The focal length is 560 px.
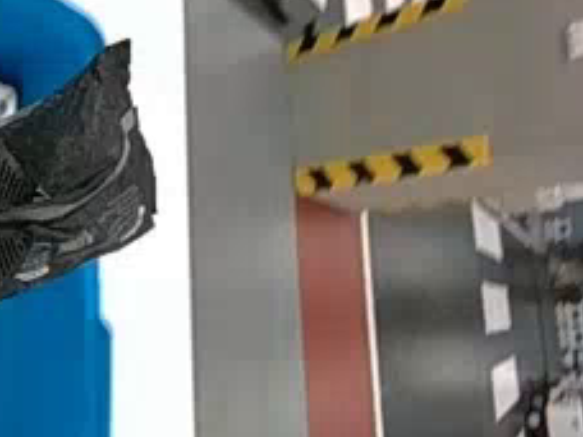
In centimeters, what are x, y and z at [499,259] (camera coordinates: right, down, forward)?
(276.2, 55.2, 802.1)

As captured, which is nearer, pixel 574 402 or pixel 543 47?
pixel 543 47

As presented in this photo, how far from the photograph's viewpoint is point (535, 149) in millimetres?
2135

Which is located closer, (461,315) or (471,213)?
(461,315)

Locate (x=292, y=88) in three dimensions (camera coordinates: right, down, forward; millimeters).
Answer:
(-4, -607, 2610)

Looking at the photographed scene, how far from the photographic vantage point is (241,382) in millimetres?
2009

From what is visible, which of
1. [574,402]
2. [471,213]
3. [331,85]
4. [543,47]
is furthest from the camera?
[574,402]

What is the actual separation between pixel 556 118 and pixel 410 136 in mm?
501

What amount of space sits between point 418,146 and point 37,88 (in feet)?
6.794

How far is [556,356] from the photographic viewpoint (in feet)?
35.061

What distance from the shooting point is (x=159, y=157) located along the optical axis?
0.519 meters

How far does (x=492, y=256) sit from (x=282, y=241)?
223.69 inches

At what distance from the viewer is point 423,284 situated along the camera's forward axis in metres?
4.430

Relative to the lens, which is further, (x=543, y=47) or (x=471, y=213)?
(x=471, y=213)

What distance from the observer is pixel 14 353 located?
33.3 centimetres

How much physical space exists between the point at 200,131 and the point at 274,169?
1.772 feet

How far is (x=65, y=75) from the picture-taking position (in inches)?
13.86

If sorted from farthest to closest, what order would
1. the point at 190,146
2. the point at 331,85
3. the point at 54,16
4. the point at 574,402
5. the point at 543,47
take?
the point at 574,402 > the point at 331,85 > the point at 543,47 > the point at 190,146 > the point at 54,16

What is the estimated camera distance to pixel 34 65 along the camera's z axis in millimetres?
351

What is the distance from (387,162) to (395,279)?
5.182 feet

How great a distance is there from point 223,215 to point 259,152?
416 mm

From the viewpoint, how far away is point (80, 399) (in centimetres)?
31.6

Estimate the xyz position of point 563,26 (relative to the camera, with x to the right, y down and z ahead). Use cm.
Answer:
(95.5, -68.6, 213.7)
